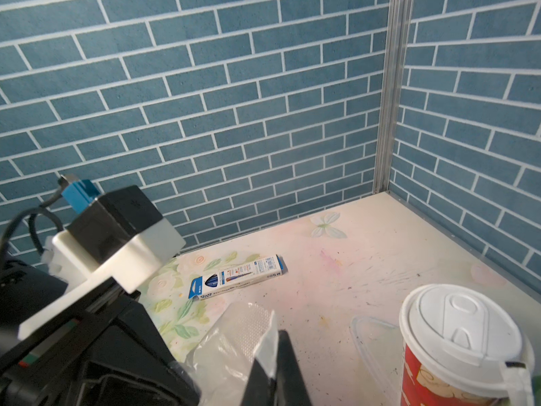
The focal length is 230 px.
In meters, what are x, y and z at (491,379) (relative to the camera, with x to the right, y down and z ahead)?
(0.162, 0.121, 0.164)

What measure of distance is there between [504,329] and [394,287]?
258mm

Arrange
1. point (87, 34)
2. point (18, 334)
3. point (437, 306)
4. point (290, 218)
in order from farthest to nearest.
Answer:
point (290, 218) → point (87, 34) → point (437, 306) → point (18, 334)

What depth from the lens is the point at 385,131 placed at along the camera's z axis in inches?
25.18

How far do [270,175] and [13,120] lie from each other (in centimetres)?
52.8

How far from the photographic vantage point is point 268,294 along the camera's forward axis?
0.461 metres

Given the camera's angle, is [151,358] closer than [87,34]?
Yes

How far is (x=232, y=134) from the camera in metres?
0.551

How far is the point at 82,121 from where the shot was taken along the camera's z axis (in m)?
0.459

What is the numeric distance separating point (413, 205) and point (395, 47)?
37.1 centimetres

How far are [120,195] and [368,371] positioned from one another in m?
0.386

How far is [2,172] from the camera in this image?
0.461 m

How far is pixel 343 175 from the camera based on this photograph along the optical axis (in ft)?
2.279

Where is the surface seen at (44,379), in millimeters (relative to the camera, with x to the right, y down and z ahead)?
(-111, 81, 109)

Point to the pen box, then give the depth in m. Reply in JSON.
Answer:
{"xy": [235, 278], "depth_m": 0.484}

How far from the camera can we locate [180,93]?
19.00 inches

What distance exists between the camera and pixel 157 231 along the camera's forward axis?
0.129 m

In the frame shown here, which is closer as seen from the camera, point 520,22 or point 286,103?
point 520,22
